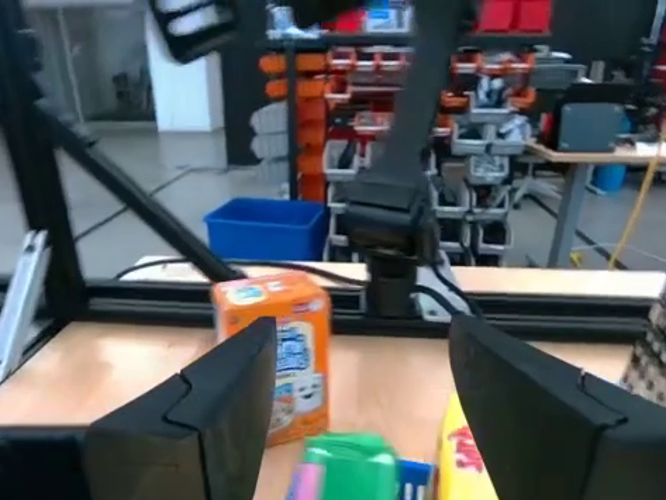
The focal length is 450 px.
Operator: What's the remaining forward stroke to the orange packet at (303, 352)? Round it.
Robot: About 18 cm.
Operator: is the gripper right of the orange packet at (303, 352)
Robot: Yes.
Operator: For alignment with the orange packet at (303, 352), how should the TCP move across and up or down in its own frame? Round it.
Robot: 2 cm to the left; 12 cm down.
